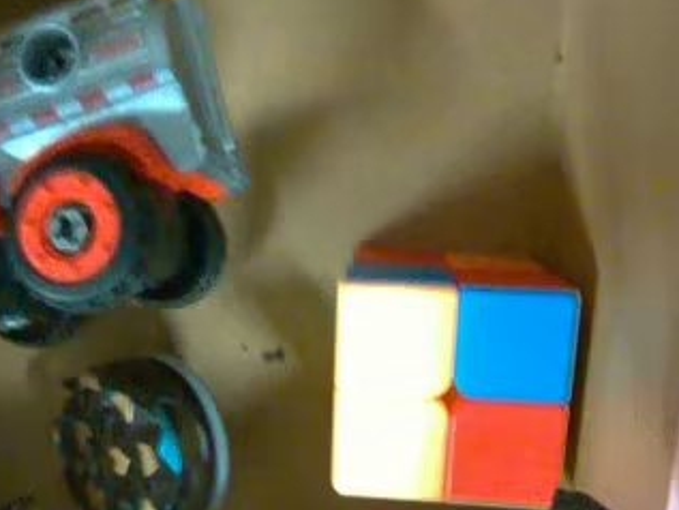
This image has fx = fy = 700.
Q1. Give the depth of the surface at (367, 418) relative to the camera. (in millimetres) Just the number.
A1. 156

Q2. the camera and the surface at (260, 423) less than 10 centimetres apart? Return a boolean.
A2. false

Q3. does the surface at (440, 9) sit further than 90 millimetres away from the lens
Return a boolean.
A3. true

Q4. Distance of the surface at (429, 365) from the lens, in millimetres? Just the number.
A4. 153

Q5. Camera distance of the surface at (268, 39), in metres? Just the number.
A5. 0.191

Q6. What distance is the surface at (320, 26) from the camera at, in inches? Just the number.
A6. 7.5

